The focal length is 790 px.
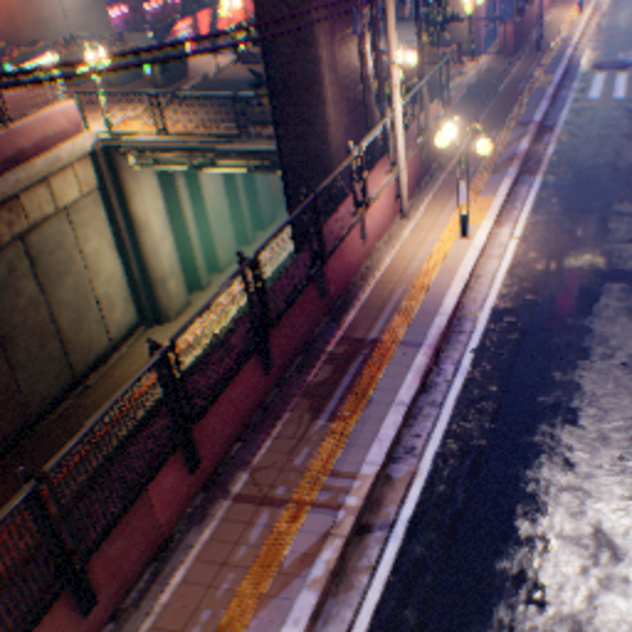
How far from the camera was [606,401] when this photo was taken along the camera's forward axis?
11148 mm

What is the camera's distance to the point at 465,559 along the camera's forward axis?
883cm

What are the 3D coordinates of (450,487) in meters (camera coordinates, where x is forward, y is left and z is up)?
(9.98, -1.78, -2.27)

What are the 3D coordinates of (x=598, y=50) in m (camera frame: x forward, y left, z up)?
(30.52, -10.87, 9.86)

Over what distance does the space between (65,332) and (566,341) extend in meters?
16.1

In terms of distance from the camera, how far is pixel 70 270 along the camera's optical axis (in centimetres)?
2452

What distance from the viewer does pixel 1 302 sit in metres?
22.1

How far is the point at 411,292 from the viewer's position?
47.6 feet

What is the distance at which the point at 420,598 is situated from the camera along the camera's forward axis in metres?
8.41

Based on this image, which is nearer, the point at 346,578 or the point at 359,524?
the point at 346,578

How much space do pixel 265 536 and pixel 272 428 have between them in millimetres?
2211

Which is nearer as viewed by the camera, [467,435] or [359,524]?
[359,524]

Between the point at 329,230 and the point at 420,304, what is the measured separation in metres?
2.18

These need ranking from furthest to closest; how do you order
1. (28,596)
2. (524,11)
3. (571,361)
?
(524,11) > (571,361) > (28,596)

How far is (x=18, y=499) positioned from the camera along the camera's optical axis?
7.04 meters

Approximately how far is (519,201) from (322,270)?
686cm

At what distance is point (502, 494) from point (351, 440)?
2261 millimetres

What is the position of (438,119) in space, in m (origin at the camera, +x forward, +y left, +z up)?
(19.75, -3.08, 4.59)

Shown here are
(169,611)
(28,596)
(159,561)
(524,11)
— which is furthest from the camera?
(524,11)

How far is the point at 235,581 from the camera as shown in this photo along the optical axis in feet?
28.9

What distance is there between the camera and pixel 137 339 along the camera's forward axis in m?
27.3

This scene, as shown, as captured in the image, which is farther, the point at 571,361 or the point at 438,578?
the point at 571,361

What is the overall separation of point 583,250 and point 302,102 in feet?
22.8
